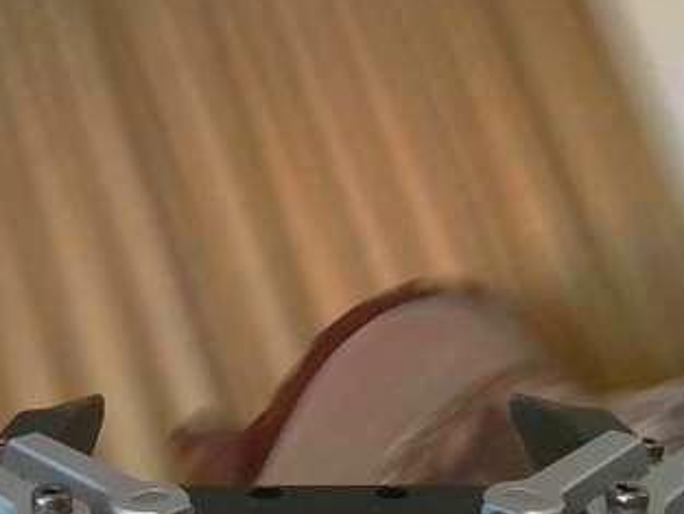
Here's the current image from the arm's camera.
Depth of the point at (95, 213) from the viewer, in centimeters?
182.0cm, roughly.
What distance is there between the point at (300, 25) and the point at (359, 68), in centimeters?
Approximately 18.2cm.
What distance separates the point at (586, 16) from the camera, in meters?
I'd say 2.326m.
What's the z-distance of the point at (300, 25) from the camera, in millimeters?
Depth: 2095mm.
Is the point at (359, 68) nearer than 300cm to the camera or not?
Yep.
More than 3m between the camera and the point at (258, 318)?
Nope.
